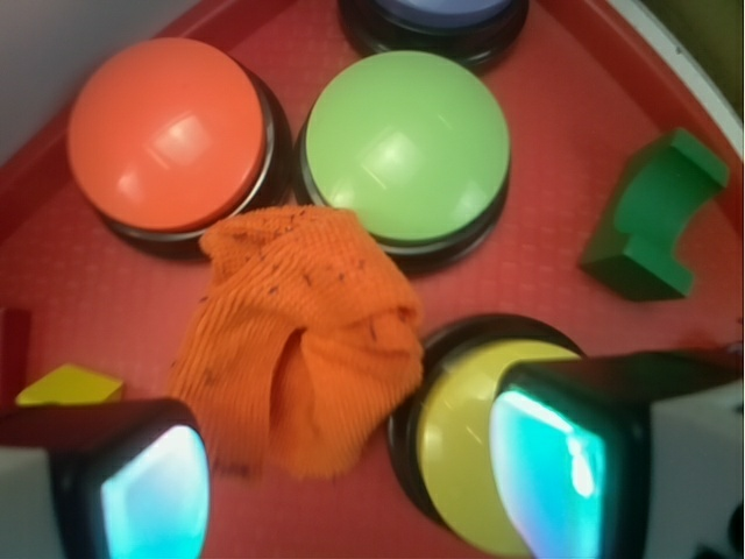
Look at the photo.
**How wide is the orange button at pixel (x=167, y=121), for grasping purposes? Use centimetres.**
approximately 7.5 cm

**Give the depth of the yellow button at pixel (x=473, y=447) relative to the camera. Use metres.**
approximately 0.122 m

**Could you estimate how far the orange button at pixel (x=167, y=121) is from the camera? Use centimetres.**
approximately 12.8 cm

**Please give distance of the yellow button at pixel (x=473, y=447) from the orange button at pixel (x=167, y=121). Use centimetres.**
approximately 14.9 cm

